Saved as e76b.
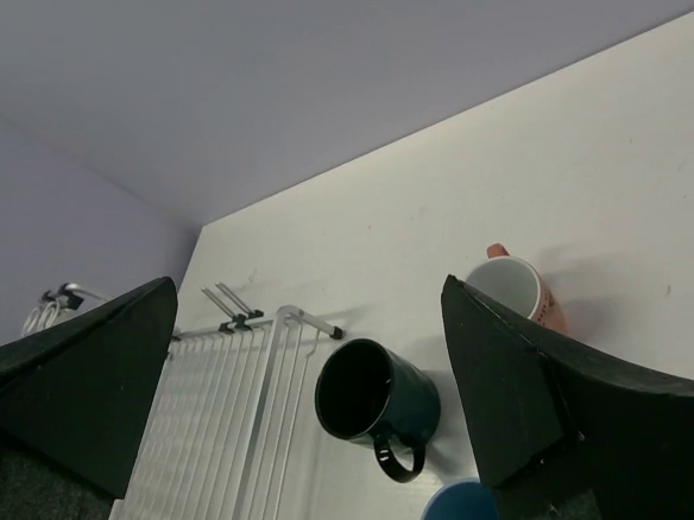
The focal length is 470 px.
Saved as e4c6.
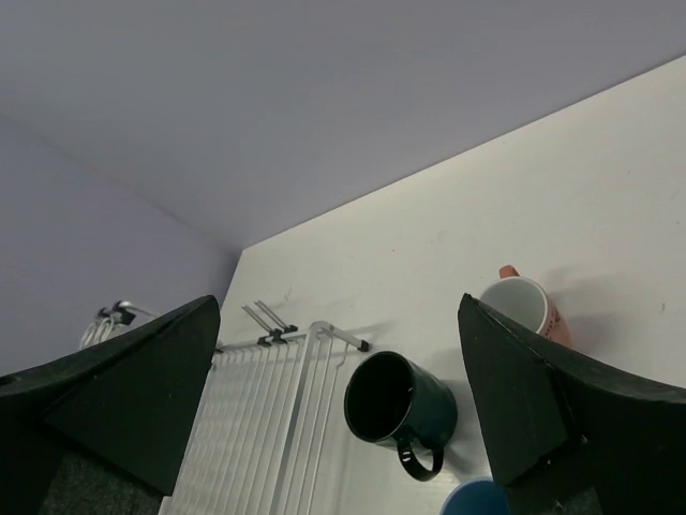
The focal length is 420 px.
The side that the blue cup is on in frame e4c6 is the right.
